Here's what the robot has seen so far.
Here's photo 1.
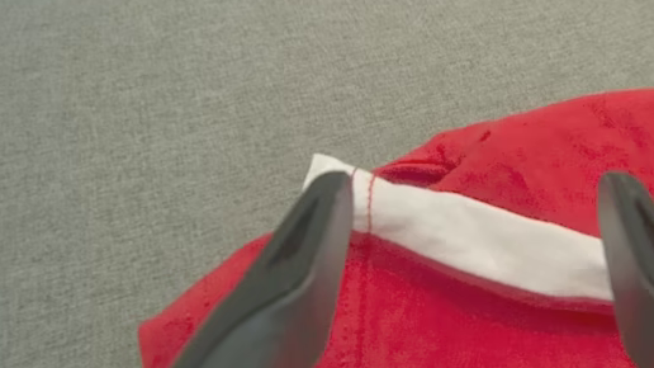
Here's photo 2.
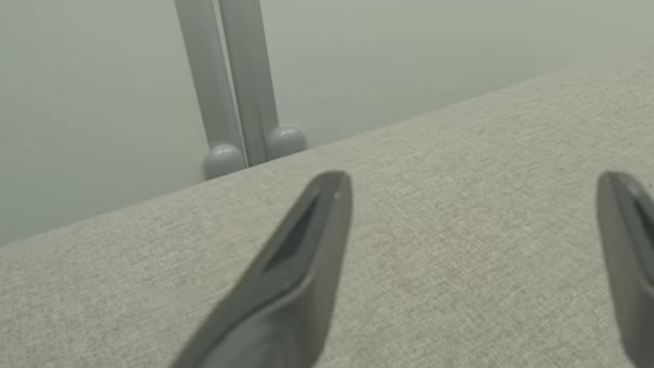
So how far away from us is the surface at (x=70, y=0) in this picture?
53.5 cm.
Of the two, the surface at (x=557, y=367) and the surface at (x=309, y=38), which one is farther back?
The surface at (x=309, y=38).
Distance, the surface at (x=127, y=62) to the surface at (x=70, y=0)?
6.7 cm.
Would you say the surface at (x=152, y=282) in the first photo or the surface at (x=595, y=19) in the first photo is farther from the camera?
The surface at (x=595, y=19) in the first photo.
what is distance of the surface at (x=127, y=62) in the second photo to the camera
57.5 cm.
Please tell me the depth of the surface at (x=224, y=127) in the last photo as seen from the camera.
64.3 cm.
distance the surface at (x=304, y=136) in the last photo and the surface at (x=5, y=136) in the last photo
26.9 cm.
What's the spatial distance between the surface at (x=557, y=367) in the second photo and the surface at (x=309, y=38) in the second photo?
49.9 cm.
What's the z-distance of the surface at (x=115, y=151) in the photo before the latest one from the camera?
24.3 cm.
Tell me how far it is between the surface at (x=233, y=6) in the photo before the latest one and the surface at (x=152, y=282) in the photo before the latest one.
14.7 cm.
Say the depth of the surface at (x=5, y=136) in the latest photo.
56.2 cm.
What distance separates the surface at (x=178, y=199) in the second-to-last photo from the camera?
22.6 cm.
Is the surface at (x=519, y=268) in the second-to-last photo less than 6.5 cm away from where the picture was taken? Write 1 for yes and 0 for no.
0
